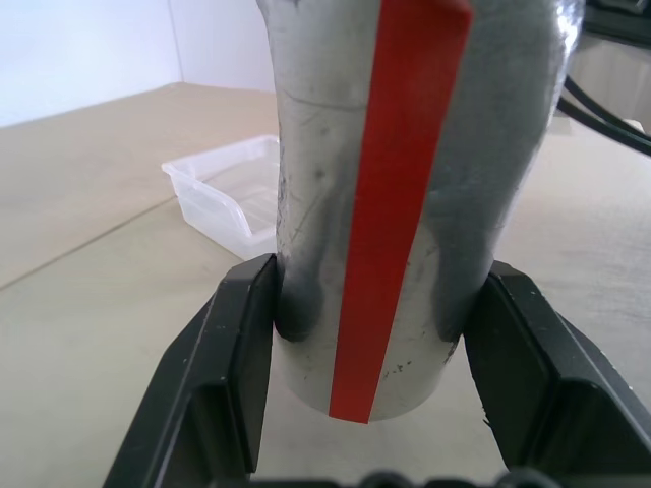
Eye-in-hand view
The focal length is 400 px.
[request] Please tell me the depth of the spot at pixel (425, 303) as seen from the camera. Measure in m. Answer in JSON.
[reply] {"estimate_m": 0.073}
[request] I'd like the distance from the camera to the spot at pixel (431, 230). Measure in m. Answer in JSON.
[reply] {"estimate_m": 0.064}
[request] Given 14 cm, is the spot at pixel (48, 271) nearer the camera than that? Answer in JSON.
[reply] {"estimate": false}
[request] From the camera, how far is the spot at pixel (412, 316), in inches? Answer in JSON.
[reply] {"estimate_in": 2.9}
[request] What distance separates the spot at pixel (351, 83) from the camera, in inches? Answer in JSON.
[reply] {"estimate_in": 2.2}
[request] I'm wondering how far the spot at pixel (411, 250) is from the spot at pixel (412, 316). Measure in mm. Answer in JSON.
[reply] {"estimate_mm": 16}
